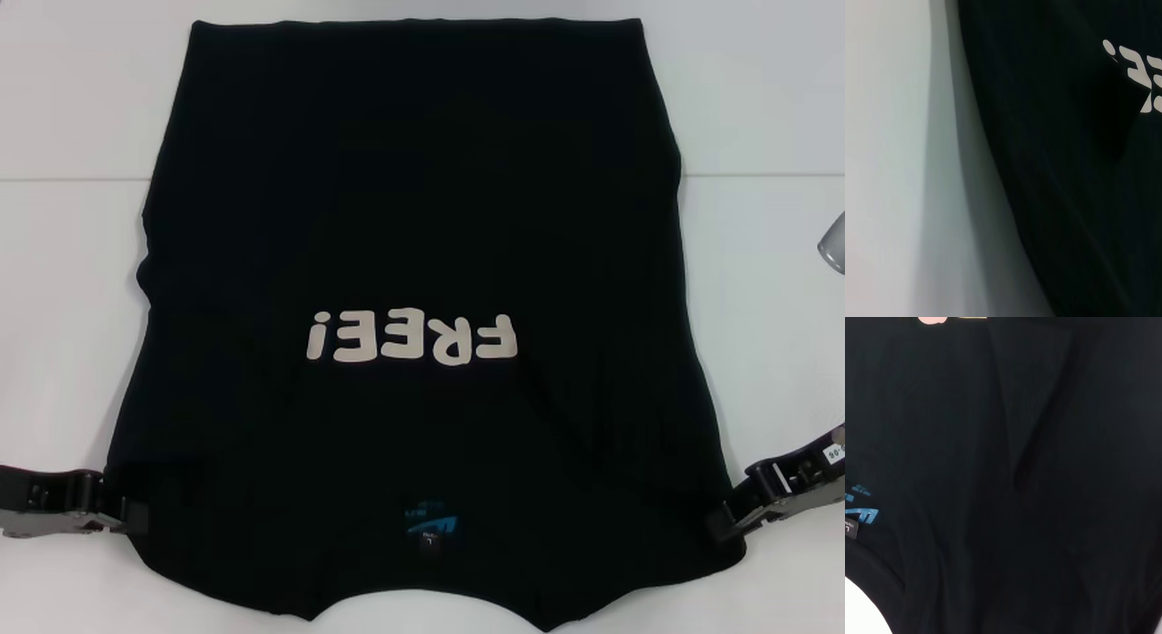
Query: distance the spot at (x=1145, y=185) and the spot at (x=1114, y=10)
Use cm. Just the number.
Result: 14.0
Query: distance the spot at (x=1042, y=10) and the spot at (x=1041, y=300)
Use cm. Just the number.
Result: 17.2
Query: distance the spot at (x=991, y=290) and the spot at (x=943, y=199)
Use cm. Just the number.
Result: 4.8
